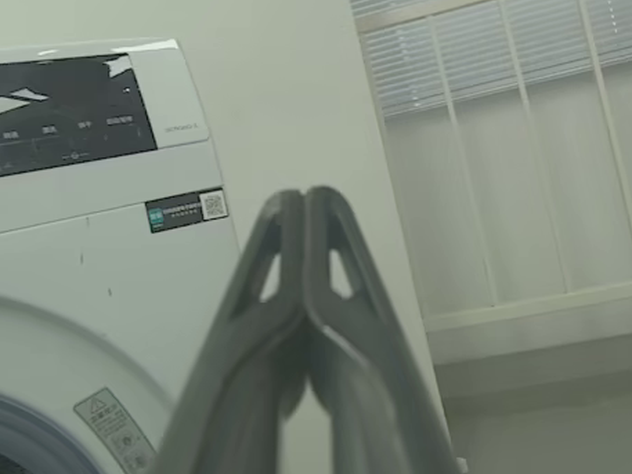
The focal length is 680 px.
Looking through the camera, point (535, 452) is about 1.5 m away.
Between point (147, 205) and point (285, 173), the more distant from the lens is point (285, 173).
Measured point to point, point (285, 173) and point (535, 452) are 0.9 m apart.
The front-to-back separation from point (179, 216) back to point (473, 371) is 1.5 m.
The camera sees point (463, 252) at a depth of 2.1 m.
Point (483, 104) sits 1.9 m from the camera.
